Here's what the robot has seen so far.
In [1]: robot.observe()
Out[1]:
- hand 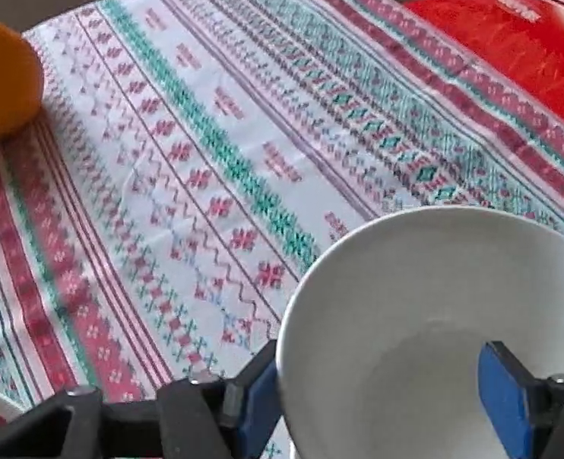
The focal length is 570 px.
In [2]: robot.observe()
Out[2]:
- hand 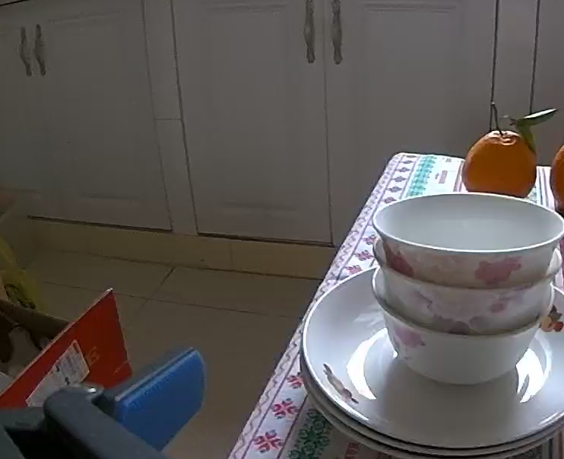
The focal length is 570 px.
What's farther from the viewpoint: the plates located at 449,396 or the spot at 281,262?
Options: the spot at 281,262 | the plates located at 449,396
the spot at 281,262

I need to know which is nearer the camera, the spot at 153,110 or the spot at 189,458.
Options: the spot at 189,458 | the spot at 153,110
the spot at 189,458

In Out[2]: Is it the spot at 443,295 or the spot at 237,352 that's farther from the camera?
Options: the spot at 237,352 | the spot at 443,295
the spot at 237,352

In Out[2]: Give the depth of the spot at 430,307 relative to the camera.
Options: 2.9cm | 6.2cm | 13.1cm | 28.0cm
28.0cm

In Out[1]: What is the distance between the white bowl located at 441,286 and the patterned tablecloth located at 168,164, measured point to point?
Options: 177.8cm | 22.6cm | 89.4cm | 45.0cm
22.6cm

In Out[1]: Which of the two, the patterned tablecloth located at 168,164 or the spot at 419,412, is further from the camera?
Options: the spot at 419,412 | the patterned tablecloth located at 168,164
the patterned tablecloth located at 168,164

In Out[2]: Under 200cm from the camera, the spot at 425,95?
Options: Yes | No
Yes

